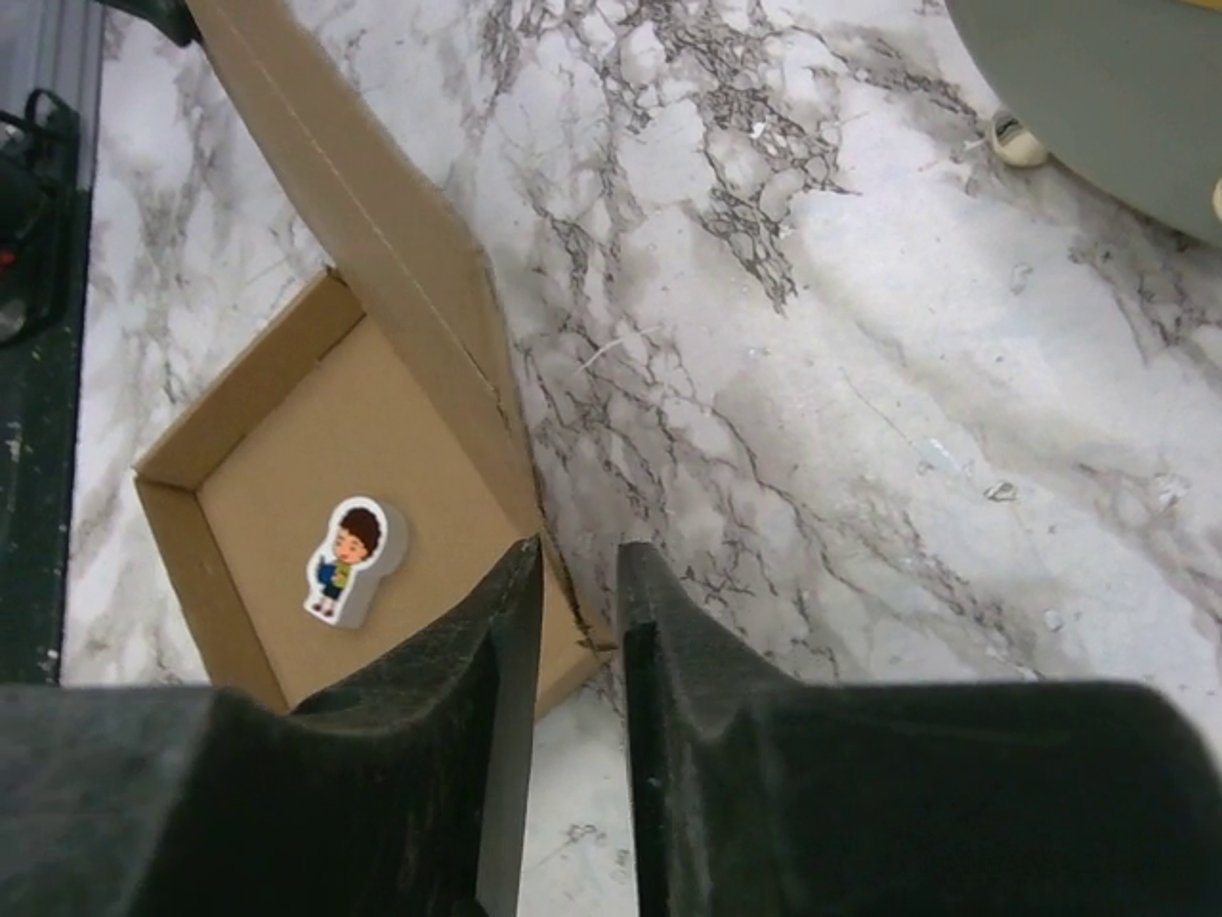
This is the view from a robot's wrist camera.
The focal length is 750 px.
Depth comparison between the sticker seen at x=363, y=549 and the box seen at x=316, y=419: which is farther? box
